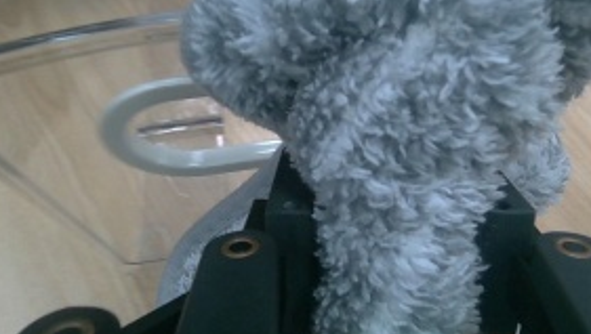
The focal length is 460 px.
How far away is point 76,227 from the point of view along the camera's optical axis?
23.3 centimetres

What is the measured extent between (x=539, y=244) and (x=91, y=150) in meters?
0.24

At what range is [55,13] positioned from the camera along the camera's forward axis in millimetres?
307

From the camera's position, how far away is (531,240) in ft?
0.24

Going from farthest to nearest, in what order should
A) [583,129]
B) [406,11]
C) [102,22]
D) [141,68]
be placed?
[102,22] → [141,68] → [583,129] → [406,11]

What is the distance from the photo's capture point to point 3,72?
0.935 ft

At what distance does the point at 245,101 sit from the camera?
7.9 cm

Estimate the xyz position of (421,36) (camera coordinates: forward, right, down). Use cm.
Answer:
(6.6, 1.9, -1.9)

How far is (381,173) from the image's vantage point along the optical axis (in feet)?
0.23

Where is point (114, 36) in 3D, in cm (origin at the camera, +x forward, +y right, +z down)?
(29.4, -11.2, -8.2)

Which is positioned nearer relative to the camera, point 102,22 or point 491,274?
point 491,274

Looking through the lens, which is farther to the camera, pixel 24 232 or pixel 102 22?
pixel 102 22

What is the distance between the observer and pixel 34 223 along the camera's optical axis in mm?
236

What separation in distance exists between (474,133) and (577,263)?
0.082 ft

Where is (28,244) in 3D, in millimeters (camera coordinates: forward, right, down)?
(231, -126, 37)

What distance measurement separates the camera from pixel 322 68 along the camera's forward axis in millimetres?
73

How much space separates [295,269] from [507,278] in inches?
1.42

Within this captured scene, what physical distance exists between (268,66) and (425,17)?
26 mm

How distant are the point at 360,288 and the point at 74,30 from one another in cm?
29.0

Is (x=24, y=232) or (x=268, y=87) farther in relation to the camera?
(x=24, y=232)

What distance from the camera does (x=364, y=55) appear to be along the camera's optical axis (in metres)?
0.07

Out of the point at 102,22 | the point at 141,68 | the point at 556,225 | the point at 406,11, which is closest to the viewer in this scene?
the point at 406,11
